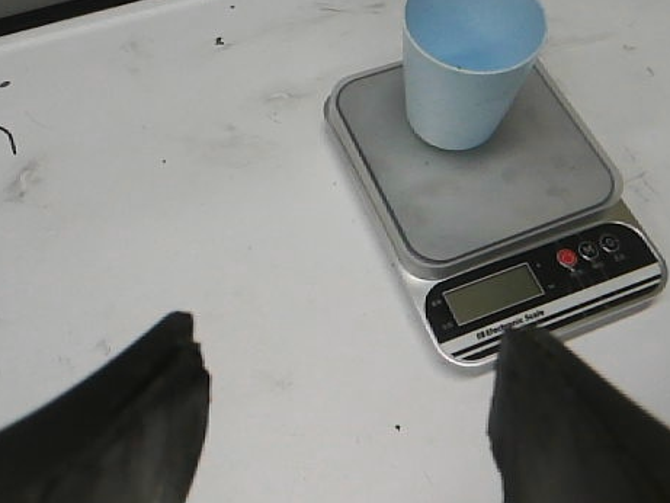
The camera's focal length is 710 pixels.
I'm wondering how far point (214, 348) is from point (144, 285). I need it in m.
approx. 0.058 meters
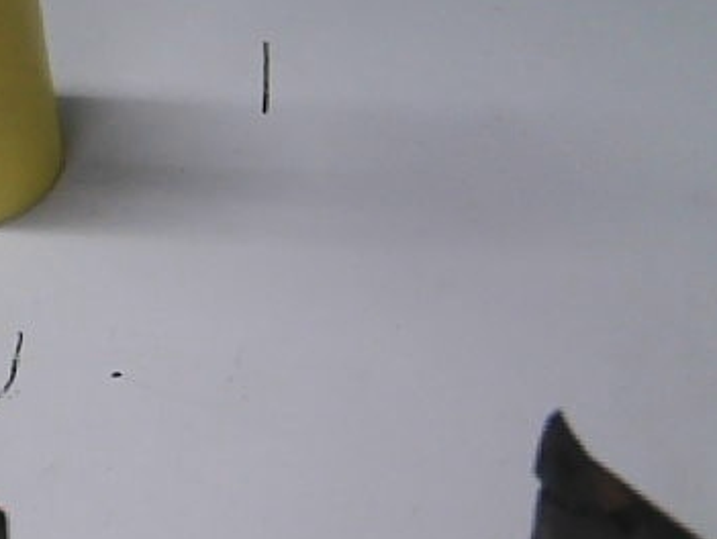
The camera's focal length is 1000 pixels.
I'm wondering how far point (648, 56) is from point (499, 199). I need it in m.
approx. 0.106 meters
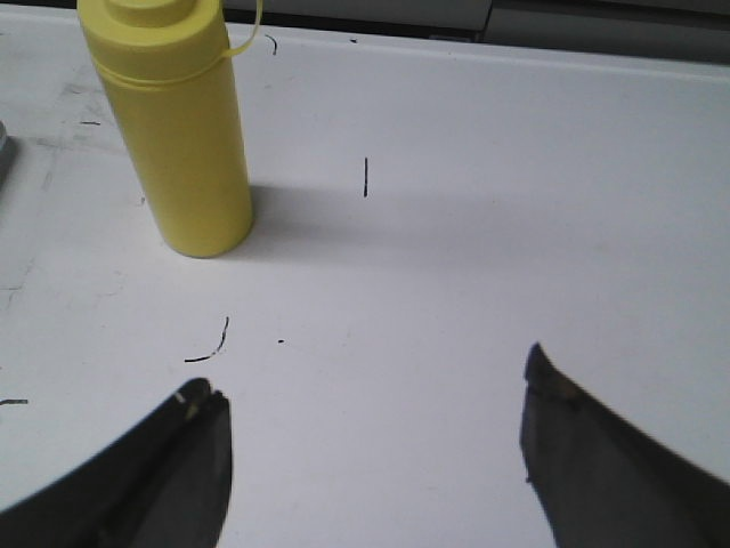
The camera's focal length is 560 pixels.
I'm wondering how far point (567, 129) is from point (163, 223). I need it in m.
approx. 0.323 meters
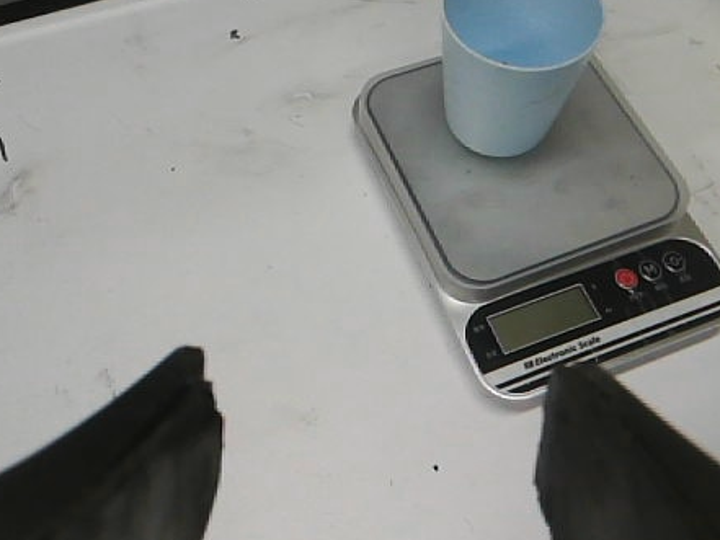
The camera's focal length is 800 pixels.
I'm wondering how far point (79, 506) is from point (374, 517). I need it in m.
approx. 0.311 meters
